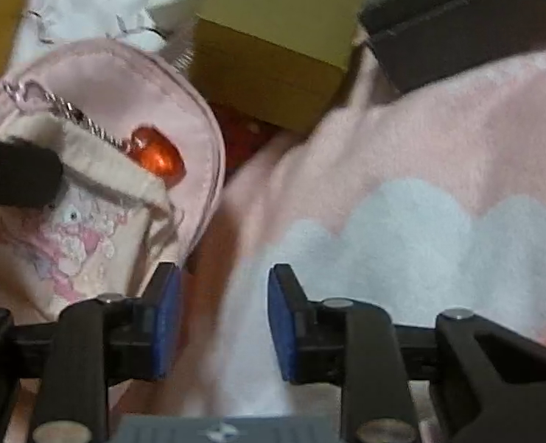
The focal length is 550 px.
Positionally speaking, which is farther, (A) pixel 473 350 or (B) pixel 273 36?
(B) pixel 273 36

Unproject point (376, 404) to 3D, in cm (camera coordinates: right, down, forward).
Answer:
(1.4, 2.4, 6.8)

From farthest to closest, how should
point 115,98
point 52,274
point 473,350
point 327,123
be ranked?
point 327,123, point 115,98, point 52,274, point 473,350

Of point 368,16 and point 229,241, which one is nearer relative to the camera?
point 368,16

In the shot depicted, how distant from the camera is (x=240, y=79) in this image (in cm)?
20.7

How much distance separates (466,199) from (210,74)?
0.111m

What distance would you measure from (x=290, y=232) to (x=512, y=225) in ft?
0.248

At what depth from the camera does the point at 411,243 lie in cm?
15.6

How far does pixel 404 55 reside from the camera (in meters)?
0.173

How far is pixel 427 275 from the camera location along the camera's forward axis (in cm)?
14.8

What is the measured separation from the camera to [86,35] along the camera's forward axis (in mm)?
296

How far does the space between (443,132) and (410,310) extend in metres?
0.059

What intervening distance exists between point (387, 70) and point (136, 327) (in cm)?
12.5

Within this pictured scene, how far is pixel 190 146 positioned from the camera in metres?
0.178

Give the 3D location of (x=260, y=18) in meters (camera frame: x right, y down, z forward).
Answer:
(-0.004, -0.074, 0.193)

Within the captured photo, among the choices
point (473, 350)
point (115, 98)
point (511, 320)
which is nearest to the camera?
point (473, 350)

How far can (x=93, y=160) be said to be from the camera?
0.157 metres

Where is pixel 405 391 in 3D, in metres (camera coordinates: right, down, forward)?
(0.018, 0.024, 0.072)

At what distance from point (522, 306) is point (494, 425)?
7.4cm

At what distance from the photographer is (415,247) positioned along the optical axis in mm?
155

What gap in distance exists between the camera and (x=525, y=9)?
0.479 ft

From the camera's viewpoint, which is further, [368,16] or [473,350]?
[368,16]
